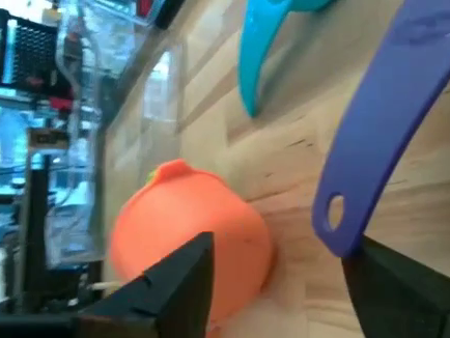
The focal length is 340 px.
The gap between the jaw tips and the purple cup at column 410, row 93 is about 5.8 cm.
